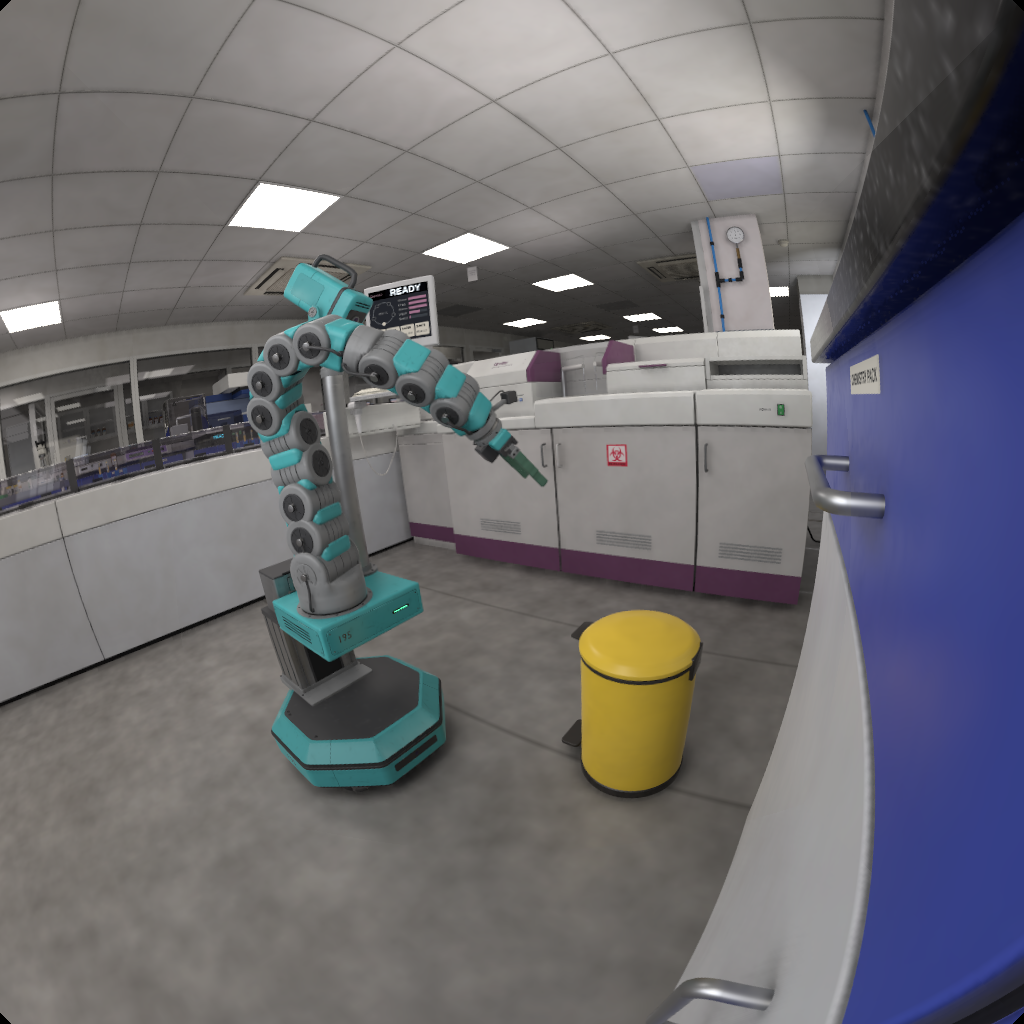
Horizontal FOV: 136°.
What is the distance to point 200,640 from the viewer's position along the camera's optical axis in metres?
1.58

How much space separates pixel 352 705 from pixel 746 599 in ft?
5.02

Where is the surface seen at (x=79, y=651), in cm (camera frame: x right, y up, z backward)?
(-195.8, -63.2, -117.4)

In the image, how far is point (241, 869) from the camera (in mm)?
569

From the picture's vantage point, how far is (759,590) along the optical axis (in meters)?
1.51

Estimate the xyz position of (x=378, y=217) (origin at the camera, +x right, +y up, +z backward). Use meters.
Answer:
(-0.954, 2.105, -2.488)

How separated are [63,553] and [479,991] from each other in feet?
6.96

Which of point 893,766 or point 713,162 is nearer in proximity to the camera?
point 893,766

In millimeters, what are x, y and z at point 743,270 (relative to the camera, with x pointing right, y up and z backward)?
(1825, 1904, -2695)

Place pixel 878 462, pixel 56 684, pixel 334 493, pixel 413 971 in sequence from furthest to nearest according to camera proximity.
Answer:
pixel 56 684 → pixel 334 493 → pixel 413 971 → pixel 878 462

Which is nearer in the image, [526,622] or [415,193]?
[526,622]

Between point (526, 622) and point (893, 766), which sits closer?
point (893, 766)

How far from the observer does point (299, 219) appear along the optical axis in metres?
2.20

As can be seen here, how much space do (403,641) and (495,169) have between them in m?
2.63

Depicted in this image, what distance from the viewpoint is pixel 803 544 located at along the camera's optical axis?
4.492 ft

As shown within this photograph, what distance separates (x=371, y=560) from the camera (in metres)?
2.56

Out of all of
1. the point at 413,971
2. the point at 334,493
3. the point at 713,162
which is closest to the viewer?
the point at 413,971

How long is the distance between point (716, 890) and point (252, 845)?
97.1 cm

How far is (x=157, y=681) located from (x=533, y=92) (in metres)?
3.01

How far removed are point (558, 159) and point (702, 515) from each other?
2182 millimetres

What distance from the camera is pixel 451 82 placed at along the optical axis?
3.889ft

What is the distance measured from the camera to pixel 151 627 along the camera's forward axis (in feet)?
4.92

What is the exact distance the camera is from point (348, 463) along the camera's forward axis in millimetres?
1005
